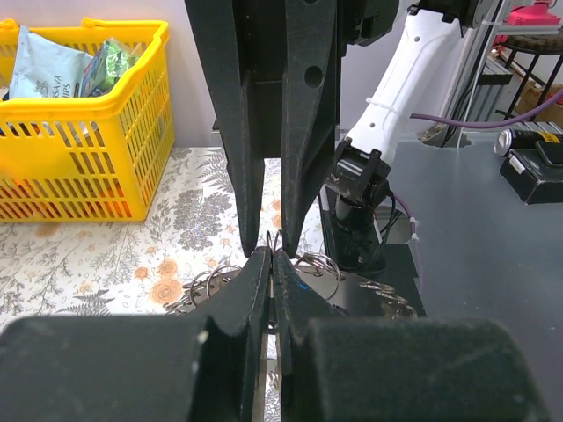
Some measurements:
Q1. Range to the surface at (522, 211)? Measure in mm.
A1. The camera depth at the surface at (522, 211) is 602 mm.

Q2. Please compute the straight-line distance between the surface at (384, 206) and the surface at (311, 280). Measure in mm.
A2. The estimated distance from the surface at (311, 280) to the surface at (384, 206) is 217 mm.

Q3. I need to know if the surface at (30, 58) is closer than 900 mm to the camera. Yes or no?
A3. yes

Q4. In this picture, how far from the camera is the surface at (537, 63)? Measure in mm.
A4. From where the picture was taken, the surface at (537, 63) is about 2069 mm away.

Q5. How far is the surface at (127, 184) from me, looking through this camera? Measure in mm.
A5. The estimated depth of the surface at (127, 184) from the camera is 518 mm.

